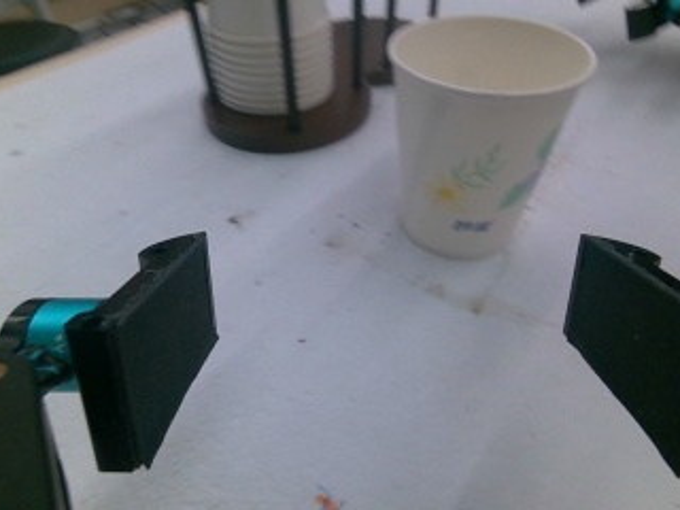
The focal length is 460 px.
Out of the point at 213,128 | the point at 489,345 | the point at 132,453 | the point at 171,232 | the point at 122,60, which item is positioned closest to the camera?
the point at 132,453

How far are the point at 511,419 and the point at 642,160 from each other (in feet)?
0.617

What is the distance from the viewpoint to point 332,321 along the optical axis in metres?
0.181

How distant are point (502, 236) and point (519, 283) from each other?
21mm

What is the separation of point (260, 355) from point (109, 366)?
0.350ft

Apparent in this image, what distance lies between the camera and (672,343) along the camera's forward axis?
7.2 centimetres

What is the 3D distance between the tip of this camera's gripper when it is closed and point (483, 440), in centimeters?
7.0

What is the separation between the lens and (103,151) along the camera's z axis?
273 millimetres

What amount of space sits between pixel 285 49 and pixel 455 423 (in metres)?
0.186

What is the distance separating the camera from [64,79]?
0.345m

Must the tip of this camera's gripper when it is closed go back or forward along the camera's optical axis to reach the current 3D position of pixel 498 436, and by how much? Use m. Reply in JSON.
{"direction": "forward", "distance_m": 0.033}

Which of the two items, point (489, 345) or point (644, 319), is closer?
point (644, 319)

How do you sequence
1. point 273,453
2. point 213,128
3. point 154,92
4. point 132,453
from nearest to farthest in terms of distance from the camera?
point 132,453 < point 273,453 < point 213,128 < point 154,92

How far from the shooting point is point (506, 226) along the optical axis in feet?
0.633

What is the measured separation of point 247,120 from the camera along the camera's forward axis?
26.9 centimetres

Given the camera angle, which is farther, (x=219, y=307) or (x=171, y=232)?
(x=171, y=232)

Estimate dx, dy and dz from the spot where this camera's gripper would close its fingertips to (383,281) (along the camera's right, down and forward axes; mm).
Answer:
(7, 4, 82)

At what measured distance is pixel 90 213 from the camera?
9.14 inches

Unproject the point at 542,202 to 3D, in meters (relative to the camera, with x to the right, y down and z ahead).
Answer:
(0.102, -0.026, 0.229)

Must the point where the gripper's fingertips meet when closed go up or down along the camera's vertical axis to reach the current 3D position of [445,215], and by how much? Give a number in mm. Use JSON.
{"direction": "up", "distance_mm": 24}

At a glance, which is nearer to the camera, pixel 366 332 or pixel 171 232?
pixel 366 332

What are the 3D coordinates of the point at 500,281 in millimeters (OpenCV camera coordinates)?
(68, 11, 193)

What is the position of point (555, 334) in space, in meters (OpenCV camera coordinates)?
(0.082, 0.030, 0.173)

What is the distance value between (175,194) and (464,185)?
149mm

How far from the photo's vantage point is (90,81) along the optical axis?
0.342 metres

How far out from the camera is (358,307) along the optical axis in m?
0.186
